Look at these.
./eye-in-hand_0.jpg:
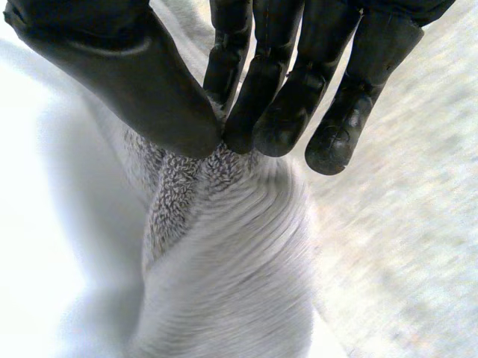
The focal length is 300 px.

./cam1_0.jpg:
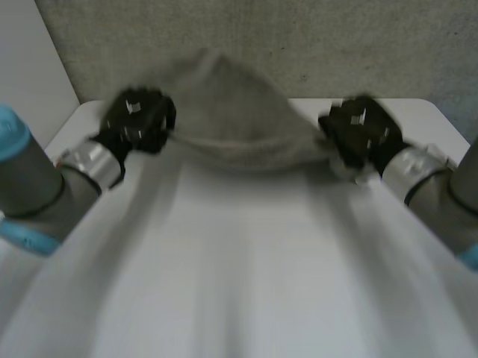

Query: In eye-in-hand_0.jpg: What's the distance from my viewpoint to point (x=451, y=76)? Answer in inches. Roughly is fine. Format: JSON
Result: {"value_in": 21}
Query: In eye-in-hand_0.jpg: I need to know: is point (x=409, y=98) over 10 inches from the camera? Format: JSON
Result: {"value": true}
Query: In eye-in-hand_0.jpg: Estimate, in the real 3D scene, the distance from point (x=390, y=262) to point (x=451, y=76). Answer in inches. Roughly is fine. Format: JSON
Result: {"value_in": 14}
